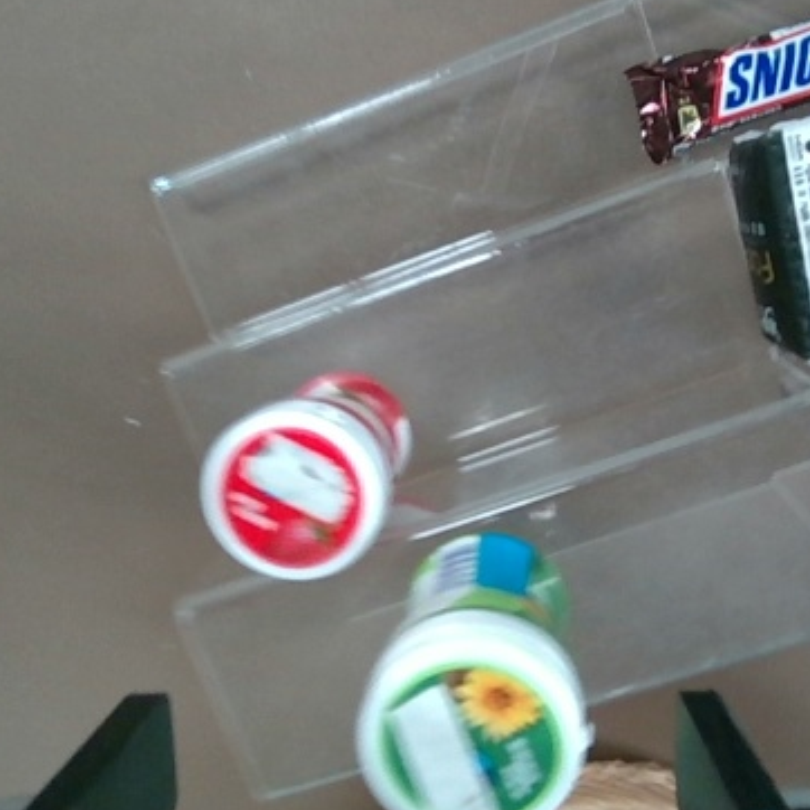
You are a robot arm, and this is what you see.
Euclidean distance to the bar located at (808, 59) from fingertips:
0.306 m
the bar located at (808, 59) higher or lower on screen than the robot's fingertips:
higher
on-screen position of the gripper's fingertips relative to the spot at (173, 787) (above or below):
above
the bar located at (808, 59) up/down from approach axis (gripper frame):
up by 0.167 m
